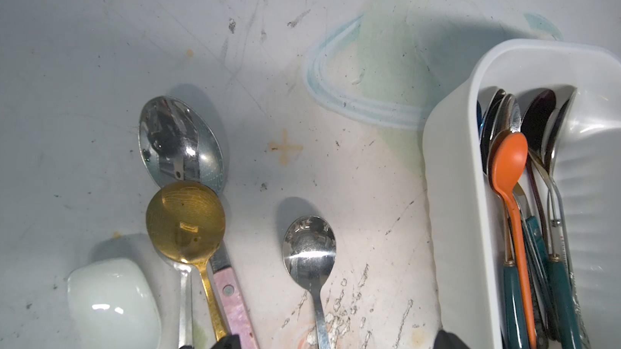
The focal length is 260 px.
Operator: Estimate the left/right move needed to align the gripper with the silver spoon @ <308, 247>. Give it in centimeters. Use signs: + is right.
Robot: -1.9
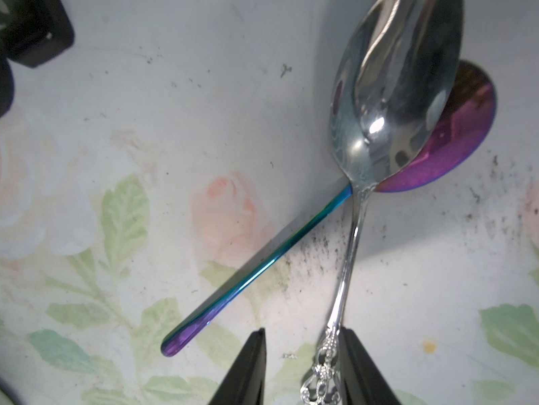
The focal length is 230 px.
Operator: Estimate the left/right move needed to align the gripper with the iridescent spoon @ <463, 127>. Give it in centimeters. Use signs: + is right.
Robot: 6.2
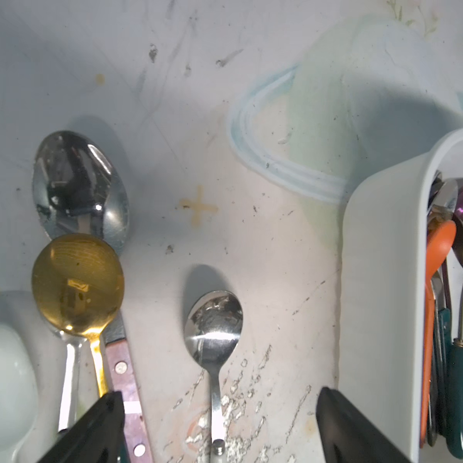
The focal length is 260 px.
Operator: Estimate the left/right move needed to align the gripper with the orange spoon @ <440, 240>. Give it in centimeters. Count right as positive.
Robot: 16.0
